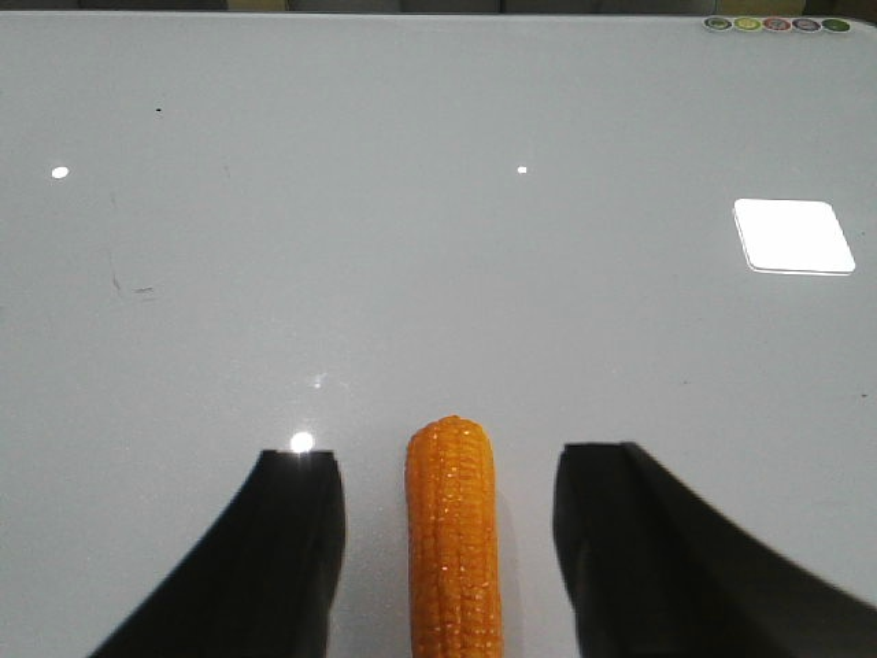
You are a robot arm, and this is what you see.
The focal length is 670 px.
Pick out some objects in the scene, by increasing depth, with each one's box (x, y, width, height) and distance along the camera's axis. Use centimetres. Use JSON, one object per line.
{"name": "orange corn cob", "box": [406, 417, 97, 241], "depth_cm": 31.6}
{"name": "white square", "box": [734, 199, 121, 77], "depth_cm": 48.1}

